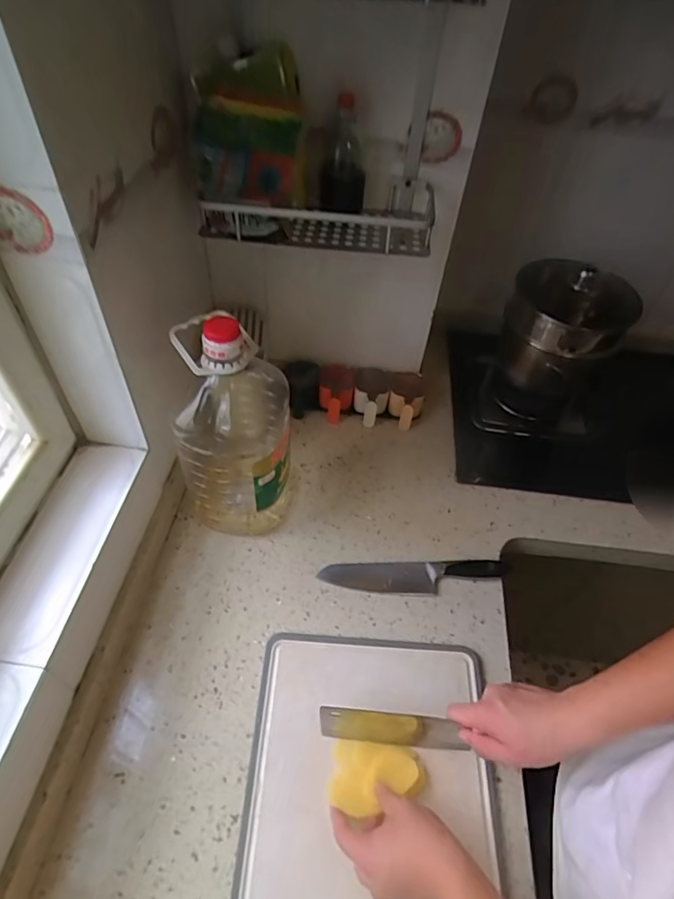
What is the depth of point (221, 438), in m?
0.630
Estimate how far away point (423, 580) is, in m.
0.734
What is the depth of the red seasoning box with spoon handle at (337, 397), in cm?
94.9
